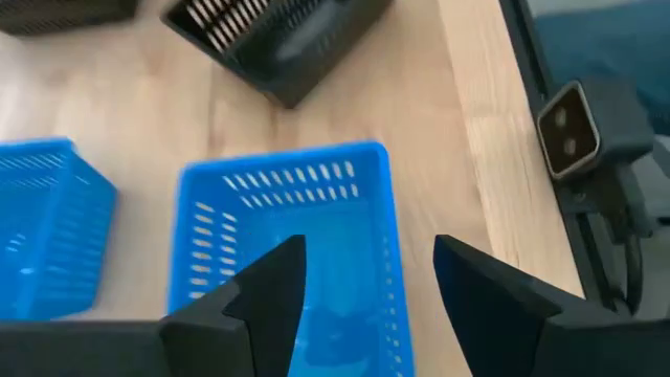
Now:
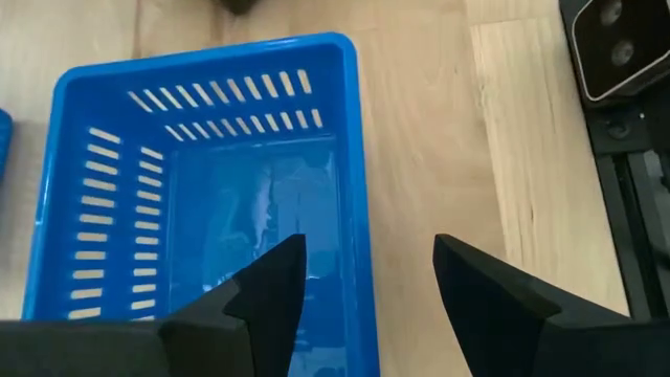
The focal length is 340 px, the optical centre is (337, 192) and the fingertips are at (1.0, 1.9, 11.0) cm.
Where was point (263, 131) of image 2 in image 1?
[313, 200]
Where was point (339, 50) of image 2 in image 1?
[377, 154]
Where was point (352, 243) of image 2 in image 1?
[385, 280]
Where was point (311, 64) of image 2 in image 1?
[356, 159]
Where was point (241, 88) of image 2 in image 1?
[304, 174]
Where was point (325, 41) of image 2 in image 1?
[367, 148]
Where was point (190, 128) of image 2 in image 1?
[259, 198]
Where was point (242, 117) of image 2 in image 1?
[300, 191]
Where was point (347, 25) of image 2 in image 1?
[372, 118]
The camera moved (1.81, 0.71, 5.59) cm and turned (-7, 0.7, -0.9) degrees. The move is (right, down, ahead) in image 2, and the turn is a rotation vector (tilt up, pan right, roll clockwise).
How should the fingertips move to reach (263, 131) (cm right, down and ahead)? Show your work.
Same point in image 1: (313, 200)
Lens distortion: small
Without the rotation = (313, 200) rotated by (7, -0.7, 0.9) degrees = (309, 158)
Parallax in x = 309 - 263 = 46 px
Pixels from centre = 309 - 337 = -28 px
Depth = (focal length × move right - pixels from centre × move ahead) / parallax = (340 × 1.81 - (-28) × 5.59) / 46 = (615.4 - (-156.52)) / 46 = 771.92 / 46 = 16.8 cm
Right of the camera = (x - centre x) × depth / focal length = (263 - 337) × 16.8 / 340 = -3.7 cm
Down from the camera = (y - centre y) × depth / focal length = (131 - 192) × 16.8 / 340 = -3.0 cm
From the fingertips = (right, down, depth) - fingertips = (-3.7, -3.0, 16.8) - (1.0, 1.9, 11.0) = (-4.7, -4.9, 5.8) cm
Between the fingers? no
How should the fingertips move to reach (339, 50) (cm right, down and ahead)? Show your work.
Same point in image 1: (377, 154)
Lens distortion: small
Without the rotation = (377, 154) rotated by (7, -0.7, 0.9) degrees = (375, 112)
Parallax in y = 112 - 50 = 62 px
Pixels from centre = 112 - 192 = -80 px
Depth = (focal length × move down - pixels from centre × move ahead) / parallax = (340 × 0.71 - (-80) × 5.59) / 62 = (241.4 - (-447.2)) / 62 = 688.6 / 62 = 11.1 cm
Right of the camera = (x - centre x) × depth / focal length = (339 - 337) × 11.1 / 340 = 0.1 cm
Down from the camera = (y - centre y) × depth / focal length = (50 - 192) × 11.1 / 340 = -4.6 cm
From the fingertips = (right, down, depth) - fingertips = (0.1, -4.6, 11.1) - (1.0, 1.9, 11.0) = (-0.9, -6.5, 0.1) cm
Between the fingers? no
